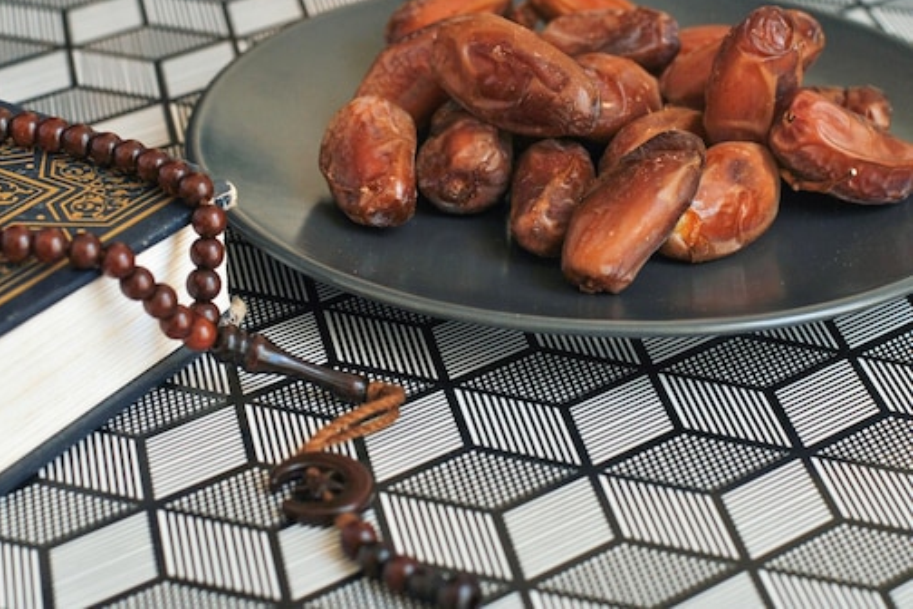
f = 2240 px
In this image, the depth of the dried date @ x=513, y=77 is roughly 47 cm.
As the crow flies, the shiny brown date skin @ x=631, y=212 to the dried date @ x=513, y=77 is 4 cm.
The Euclidean distance from the spot at x=531, y=359 to the spot at x=57, y=93 measures 17 cm.
Between the spot at x=57, y=93 and the spot at x=381, y=232, the one more in the foreground is the spot at x=381, y=232.
The estimated depth of the shiny brown date skin @ x=631, y=212 from the camera is 45 cm.
The spot at x=192, y=497 lies at roughly 45 cm from the camera.
In camera coordinates, the spot at x=531, y=359 has a depth of 48 cm.
